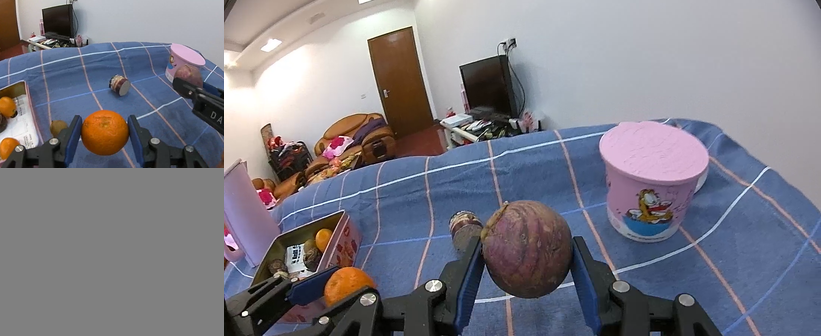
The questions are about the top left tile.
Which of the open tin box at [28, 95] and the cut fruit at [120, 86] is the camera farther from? The cut fruit.
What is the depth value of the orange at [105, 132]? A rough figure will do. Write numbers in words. Ten centimetres.
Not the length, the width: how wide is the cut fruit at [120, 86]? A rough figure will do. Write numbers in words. Four centimetres.
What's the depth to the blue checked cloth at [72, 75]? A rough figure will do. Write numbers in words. Twenty-five centimetres.
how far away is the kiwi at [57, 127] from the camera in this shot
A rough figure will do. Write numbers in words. Fifteen centimetres.
